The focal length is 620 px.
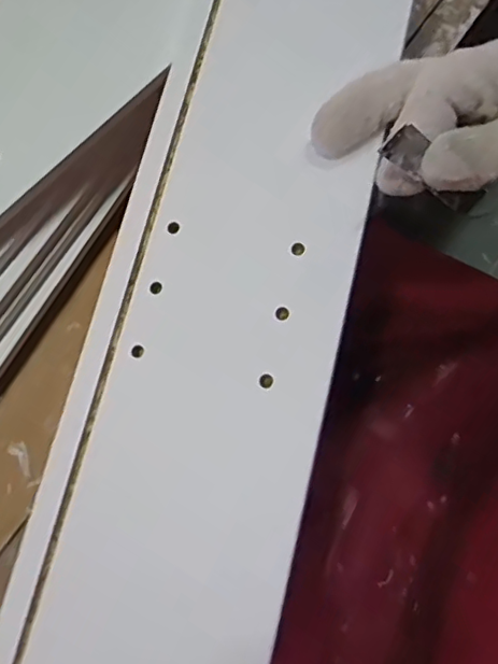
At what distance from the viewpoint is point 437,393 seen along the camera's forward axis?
1.289ft

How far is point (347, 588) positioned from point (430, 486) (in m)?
0.073

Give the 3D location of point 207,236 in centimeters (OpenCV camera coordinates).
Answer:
(-2.1, -4.8, 30.2)

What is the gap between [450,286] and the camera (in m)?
0.483

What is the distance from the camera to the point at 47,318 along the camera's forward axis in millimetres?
399

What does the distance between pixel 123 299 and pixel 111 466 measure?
3.14 inches

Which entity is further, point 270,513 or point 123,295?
point 123,295

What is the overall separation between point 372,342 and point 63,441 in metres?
0.237

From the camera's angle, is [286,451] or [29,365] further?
[29,365]

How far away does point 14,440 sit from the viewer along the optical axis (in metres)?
0.383

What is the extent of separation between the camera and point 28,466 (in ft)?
1.249

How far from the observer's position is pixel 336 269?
287 millimetres

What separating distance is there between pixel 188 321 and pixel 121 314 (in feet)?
0.119

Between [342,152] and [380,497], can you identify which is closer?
[342,152]

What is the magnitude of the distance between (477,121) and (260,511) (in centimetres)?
19.8

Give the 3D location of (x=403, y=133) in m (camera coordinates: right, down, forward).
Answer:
(0.065, -0.084, 0.257)

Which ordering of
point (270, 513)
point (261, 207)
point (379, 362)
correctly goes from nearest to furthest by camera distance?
point (270, 513) < point (261, 207) < point (379, 362)

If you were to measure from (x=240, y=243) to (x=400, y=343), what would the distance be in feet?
0.621

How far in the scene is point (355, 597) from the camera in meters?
0.349

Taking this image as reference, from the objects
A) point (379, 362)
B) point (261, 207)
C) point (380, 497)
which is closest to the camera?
point (261, 207)

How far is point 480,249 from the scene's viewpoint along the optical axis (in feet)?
2.402

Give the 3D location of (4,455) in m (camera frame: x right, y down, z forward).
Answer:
(-0.150, 0.075, 0.382)

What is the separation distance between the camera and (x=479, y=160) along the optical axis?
267 millimetres
